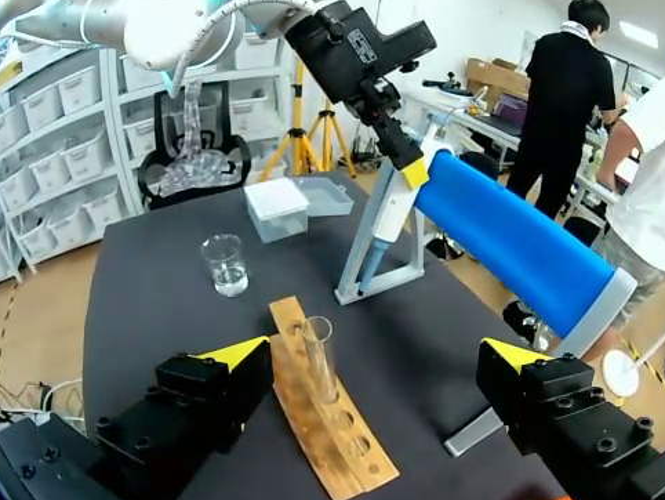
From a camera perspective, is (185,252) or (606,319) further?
(185,252)

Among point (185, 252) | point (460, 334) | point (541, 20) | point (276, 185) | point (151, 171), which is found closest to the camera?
point (460, 334)

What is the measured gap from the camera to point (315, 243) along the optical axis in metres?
0.571

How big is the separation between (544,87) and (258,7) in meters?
1.330

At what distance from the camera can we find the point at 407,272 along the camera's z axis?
49.7cm

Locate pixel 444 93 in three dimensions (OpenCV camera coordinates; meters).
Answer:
(0.826, -1.207, 1.879)

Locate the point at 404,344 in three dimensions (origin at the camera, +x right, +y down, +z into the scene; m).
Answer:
(0.102, 0.139, 0.401)

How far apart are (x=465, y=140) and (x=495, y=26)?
1606 millimetres

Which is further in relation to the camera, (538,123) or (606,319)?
(538,123)

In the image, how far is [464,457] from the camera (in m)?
0.262

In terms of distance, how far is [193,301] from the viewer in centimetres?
44.9

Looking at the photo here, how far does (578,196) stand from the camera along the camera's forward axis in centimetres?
113.6

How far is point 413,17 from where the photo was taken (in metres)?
1.986

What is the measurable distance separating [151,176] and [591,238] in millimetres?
2238

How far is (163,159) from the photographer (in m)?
1.341

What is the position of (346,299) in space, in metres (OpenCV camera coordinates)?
(0.022, 0.077, 0.456)

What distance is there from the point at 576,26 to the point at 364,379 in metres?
1.473

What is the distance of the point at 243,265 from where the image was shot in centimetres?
46.3

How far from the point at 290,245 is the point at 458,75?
312.7 cm

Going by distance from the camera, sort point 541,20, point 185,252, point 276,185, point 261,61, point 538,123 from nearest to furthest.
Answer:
point 185,252
point 276,185
point 538,123
point 261,61
point 541,20

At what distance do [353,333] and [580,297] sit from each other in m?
0.312

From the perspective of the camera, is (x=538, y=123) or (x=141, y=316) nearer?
(x=141, y=316)

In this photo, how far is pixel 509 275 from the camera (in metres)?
0.216
